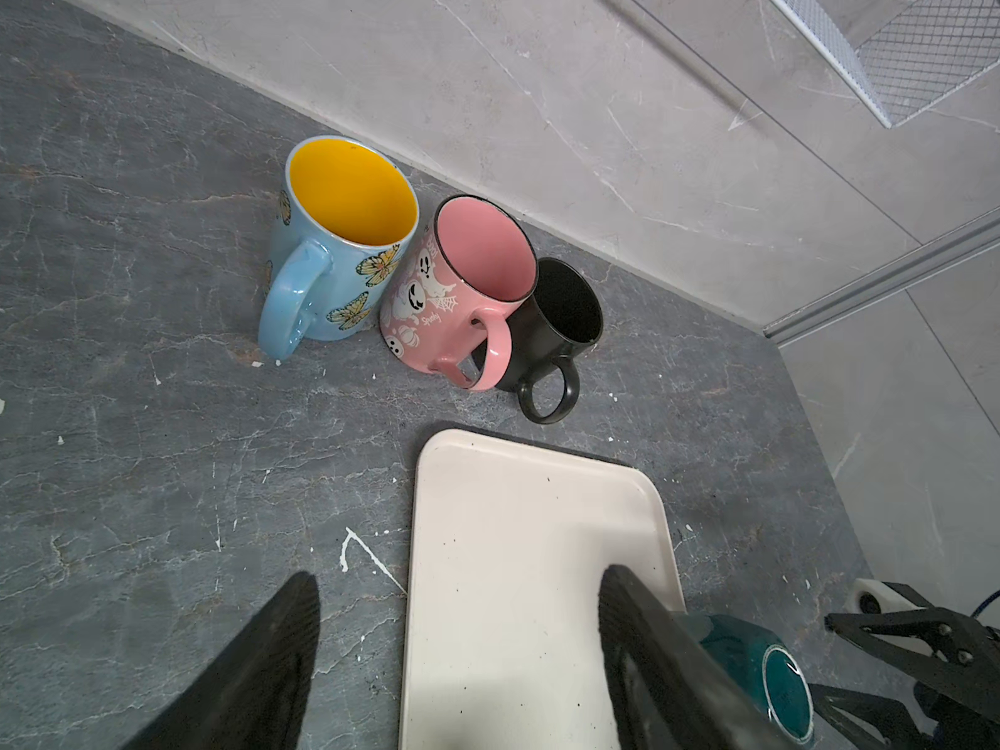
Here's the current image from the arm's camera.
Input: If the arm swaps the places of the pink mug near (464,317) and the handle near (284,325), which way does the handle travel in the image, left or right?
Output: Right.
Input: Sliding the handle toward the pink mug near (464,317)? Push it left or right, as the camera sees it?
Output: Right.
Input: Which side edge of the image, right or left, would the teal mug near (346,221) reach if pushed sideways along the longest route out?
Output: Right.
